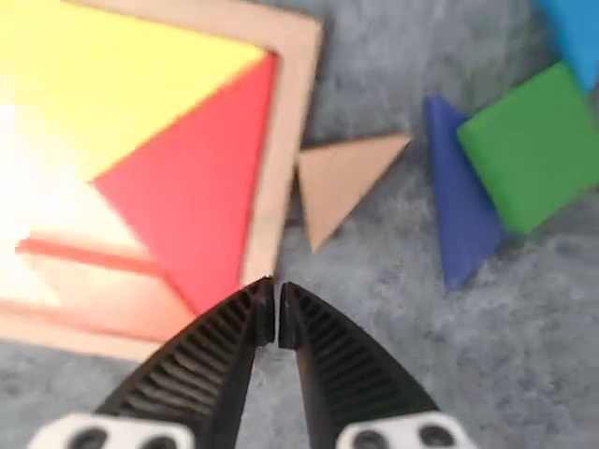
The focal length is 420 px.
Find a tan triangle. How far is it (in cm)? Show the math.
Position in the image: (339, 179)
Opposite edges: (308, 149), (363, 196)
Span in the image = √((363 − 308)² + (196 − 149)²) = 72 px
True span ≈ 2.3 cm
Depth = focal length × true span ÷ span in the image = 420 × 2.3 ÷ 72 = 13.4 cm
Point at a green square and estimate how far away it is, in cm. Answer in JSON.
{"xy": [533, 144], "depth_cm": 11.9}
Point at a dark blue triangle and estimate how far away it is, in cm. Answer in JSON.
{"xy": [459, 220], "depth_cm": 13.5}
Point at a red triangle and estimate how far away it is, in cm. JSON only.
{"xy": [201, 207], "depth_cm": 13.5}
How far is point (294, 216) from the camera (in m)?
0.146
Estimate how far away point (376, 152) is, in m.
0.130
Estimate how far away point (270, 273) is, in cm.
14.3
